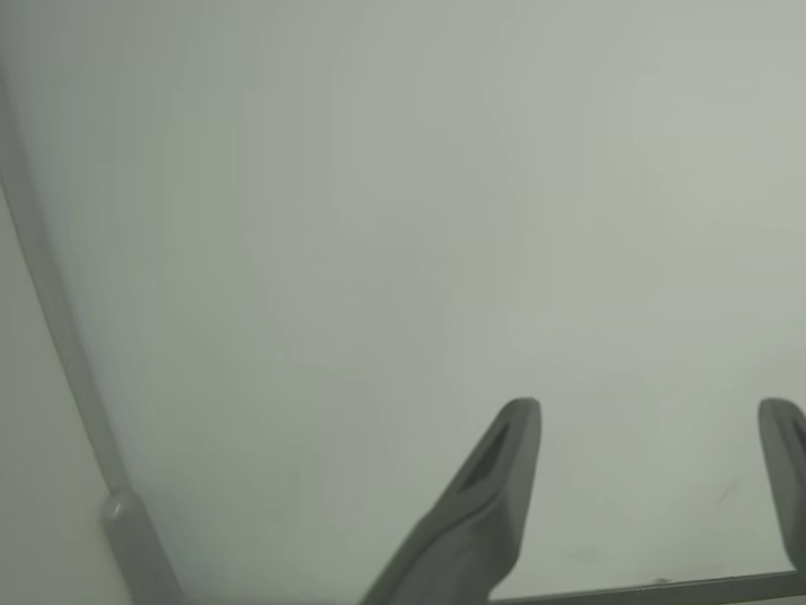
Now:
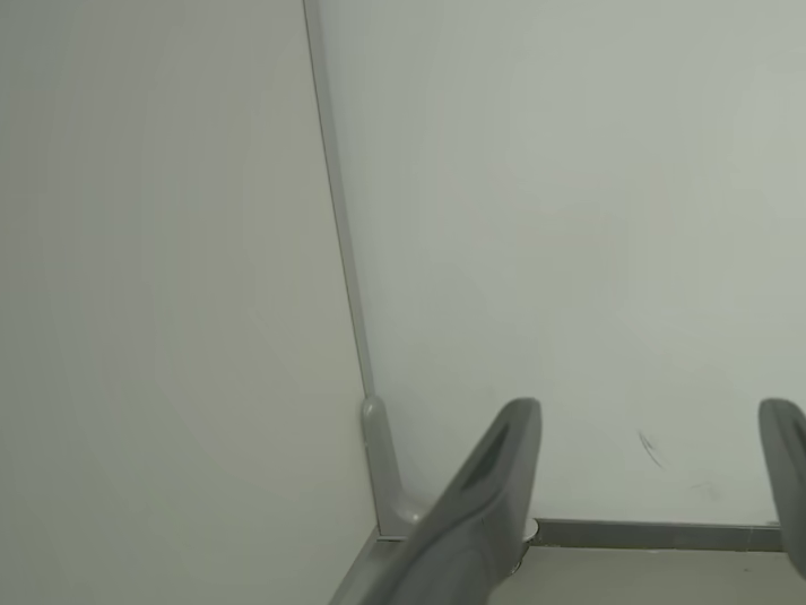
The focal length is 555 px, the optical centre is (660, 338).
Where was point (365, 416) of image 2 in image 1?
[111, 519]
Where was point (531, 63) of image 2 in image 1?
[305, 52]
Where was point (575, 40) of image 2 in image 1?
[364, 22]
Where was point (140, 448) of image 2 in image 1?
out of view
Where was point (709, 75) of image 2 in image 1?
[546, 73]
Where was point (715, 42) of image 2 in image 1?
[550, 33]
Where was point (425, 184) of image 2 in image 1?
[168, 212]
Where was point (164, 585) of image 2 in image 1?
out of view
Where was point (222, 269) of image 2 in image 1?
out of view
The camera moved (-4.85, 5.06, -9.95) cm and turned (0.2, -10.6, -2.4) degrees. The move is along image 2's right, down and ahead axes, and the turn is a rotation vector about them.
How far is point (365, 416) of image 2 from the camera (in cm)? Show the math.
In image 1: (111, 519)
Lens distortion: too large to triangulate
Depth ≈ 62.8 cm
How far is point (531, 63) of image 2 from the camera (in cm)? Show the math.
In image 1: (305, 52)
Lens distortion: too large to triangulate
Depth ≈ 53.1 cm
